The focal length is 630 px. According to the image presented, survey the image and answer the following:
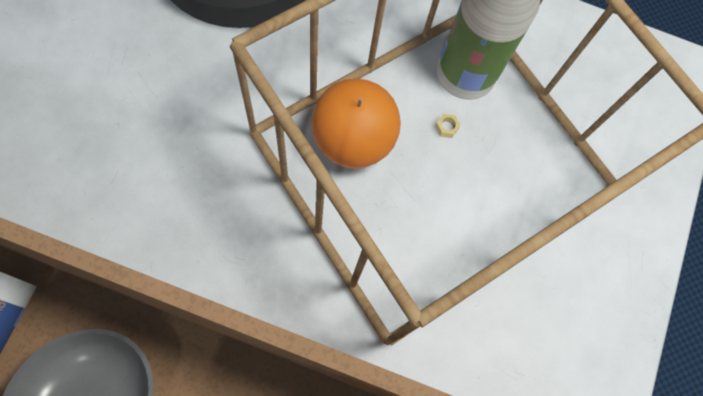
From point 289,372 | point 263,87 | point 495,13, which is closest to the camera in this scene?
point 263,87

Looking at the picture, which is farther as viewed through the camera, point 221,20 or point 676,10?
point 676,10

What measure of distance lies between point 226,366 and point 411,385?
15.9 centimetres

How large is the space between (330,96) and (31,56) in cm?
24.2

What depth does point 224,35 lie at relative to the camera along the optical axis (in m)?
0.500

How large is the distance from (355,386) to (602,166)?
0.816 ft

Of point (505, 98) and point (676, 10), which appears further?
point (676, 10)

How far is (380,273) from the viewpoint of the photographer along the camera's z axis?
1.043 feet

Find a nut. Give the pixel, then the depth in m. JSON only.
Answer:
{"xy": [450, 120], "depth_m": 0.486}

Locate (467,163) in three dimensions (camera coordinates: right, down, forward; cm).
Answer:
(8.9, -2.6, 48.0)

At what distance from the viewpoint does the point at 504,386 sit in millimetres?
432

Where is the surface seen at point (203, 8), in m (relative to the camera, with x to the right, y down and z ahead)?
(-0.113, -0.145, 0.478)

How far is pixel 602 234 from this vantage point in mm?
470

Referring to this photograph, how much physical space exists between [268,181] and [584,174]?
0.243 meters

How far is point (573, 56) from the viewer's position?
0.436m

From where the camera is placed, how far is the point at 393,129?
1.424ft

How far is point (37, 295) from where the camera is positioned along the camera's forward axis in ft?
1.403

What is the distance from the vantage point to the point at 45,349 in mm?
401
